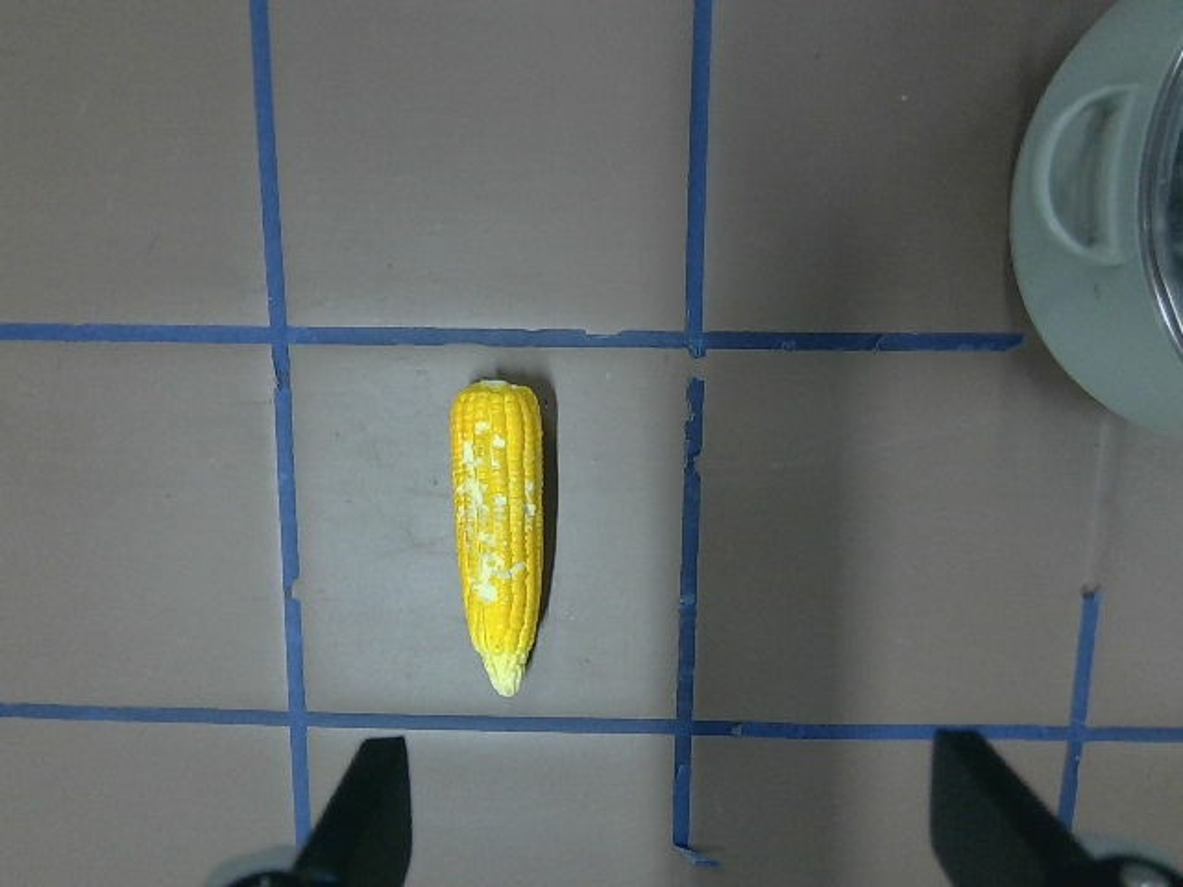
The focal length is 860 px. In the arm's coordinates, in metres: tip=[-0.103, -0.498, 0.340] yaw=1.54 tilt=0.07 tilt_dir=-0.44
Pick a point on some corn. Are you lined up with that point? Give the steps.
Corn: at (501, 536)
Where the gripper would land: (633, 445)
Error right in the picture ~ -0.074 m
Error up in the picture ~ -0.044 m
Picture right, in the arm's axes = (cos(yaw), sin(yaw)) = (cos(1.54), sin(1.54)) = (0.031, 1.000)
Picture up, in the arm's axes = (-sin(yaw), cos(yaw)) = (-1.000, 0.031)
Move = error right * picture right + error up * picture up = -0.074 * (0.031, 1.000) + (-0.044) * (-1.000, 0.031) = (0.042, -0.075) m
Target = tip + move = (-0.103, -0.498) + (0.042, -0.075) = (-0.061, -0.573) m
Length of the move = sqrt(0.042**2 + (-0.075)**2) = 0.086 m
Lined up (within 0.02 m)? 0.086 >= 0.02, so no
